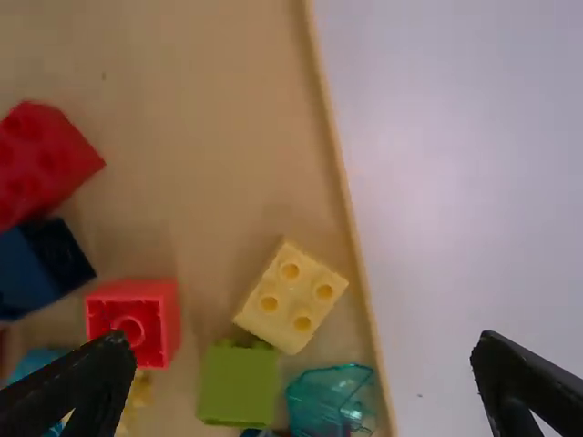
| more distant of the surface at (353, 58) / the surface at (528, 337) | The surface at (528, 337). |
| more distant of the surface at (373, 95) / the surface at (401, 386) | The surface at (401, 386). |
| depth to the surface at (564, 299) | 173 mm. |
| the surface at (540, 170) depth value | 162 mm. |
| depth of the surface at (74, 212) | 158 mm. |
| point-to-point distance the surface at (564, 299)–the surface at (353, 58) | 154 mm. |
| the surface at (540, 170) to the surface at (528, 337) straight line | 83 mm. |
